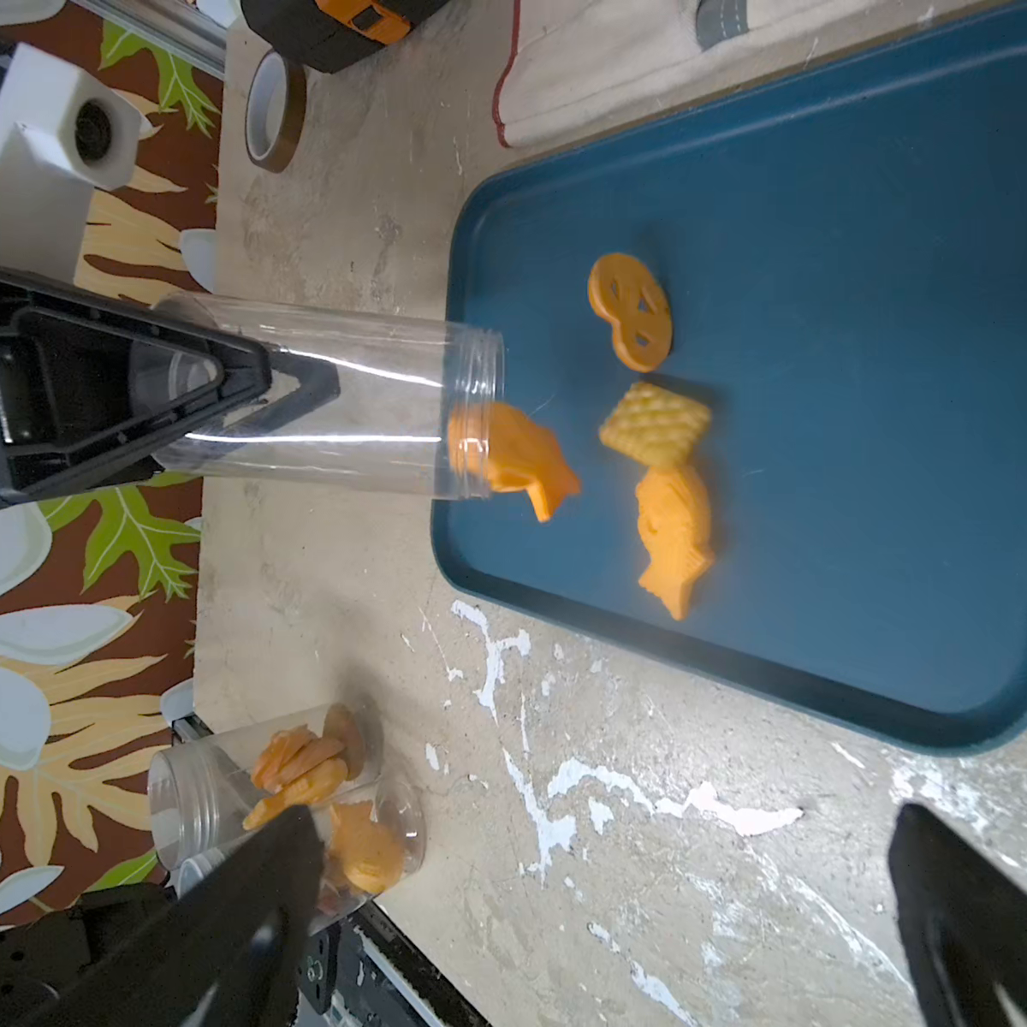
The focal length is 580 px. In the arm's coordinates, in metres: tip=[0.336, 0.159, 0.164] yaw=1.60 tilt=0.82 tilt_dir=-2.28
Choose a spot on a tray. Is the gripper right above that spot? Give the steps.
Tray: pixel (869, 219)
Where the gripper would land: (858, 680)
Error right in the image ≈ 0.009 m
Error up in the image ≈ 0.156 m
Image right, in the arm's axes = (cos(yaw), sin(yaw)) = (cos(1.60), sin(1.60)) = (-0.029, 1.000)
Image up, in the arm's axes = (-sin(yaw), cos(yaw)) = (-1.000, -0.029)
Move = error right * image right + error up * image up = 0.009 * (-0.029, 1.000) + 0.156 * (-1.000, -0.029) = (-0.156, 0.004) m
New position = tip + move = (0.336, 0.159) + (-0.156, 0.004) = (0.180, 0.163) m
Distance to move = sqrt((-0.156)^2 + 0.004^2) = 0.156 m
Lined up (within 0.02 m)? 0.156 >= 0.02, so no
